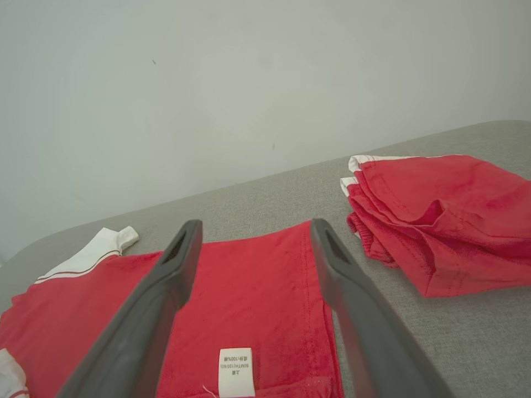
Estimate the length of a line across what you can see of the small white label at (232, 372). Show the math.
Actual size ~ 2.4 cm
Edge pixels: (218, 372), (252, 372)
Size in the image = 252 - 218 = 34 px
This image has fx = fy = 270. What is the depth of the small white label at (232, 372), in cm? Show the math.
Depth = focal length * actual size / size in the image = 270 * 2.4 / 34 = 19.1 cm
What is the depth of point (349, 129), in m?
0.596
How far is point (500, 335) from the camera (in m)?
0.177
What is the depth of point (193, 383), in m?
0.206
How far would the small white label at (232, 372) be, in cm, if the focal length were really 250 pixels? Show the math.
Depth = focal length * actual size / size in the image = 250 * 2.4 / 34 = 17.6 cm
